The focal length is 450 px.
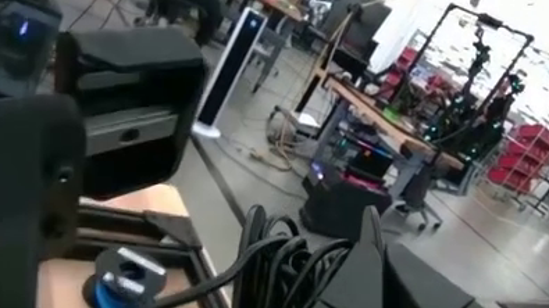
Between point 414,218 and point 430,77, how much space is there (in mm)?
1291

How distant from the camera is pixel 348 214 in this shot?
9.370 ft

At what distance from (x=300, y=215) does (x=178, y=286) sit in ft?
7.990

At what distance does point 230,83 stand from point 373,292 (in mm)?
3307

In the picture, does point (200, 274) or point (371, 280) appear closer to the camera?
point (371, 280)

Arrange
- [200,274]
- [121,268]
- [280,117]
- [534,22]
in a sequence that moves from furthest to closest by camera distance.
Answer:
1. [534,22]
2. [280,117]
3. [200,274]
4. [121,268]

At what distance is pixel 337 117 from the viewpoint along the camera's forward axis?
3.616 meters

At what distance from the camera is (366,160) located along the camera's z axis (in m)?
3.185

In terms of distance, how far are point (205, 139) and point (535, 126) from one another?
13.441 feet

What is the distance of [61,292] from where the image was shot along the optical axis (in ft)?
1.404

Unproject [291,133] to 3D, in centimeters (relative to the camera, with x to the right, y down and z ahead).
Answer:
(16.5, -17.6, 405.6)

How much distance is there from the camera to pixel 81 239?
18.90 inches

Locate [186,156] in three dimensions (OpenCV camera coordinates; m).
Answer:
(-0.537, 0.018, 2.930)

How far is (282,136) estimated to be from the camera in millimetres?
3956

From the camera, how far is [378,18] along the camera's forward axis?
3.653 metres

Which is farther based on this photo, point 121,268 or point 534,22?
point 534,22

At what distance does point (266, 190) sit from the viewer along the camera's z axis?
303.0 cm
